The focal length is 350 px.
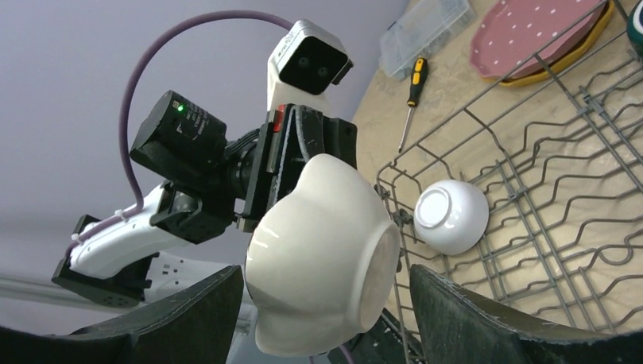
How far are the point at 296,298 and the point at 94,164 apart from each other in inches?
27.58

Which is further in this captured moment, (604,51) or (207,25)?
(207,25)

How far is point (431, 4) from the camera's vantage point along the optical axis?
0.706 metres

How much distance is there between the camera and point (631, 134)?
14.37 inches

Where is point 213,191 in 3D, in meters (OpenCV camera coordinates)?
(-0.099, 0.009, 0.320)

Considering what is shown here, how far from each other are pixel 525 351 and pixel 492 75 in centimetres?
53.8

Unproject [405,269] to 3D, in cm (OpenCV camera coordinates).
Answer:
(13.8, 14.3, 56.1)

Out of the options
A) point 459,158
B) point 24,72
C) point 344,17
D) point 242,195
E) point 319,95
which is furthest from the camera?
point 344,17

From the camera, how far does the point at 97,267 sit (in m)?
0.434

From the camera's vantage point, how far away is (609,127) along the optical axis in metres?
0.389

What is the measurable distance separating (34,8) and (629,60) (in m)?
0.875

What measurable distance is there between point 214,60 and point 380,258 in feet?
2.244

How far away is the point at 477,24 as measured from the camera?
2.050 ft

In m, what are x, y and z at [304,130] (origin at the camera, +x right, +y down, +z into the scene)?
(-0.011, -0.035, 0.234)

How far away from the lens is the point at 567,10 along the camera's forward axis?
17.71 inches

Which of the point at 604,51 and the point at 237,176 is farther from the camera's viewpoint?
the point at 604,51

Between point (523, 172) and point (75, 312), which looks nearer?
point (523, 172)

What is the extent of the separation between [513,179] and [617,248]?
14.6 cm

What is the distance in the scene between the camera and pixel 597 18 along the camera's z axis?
0.411 m

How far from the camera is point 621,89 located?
1.276ft

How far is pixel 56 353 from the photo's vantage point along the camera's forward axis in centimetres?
4.6

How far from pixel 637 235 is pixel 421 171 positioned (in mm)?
287

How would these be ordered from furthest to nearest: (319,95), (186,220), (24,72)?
(24,72), (186,220), (319,95)
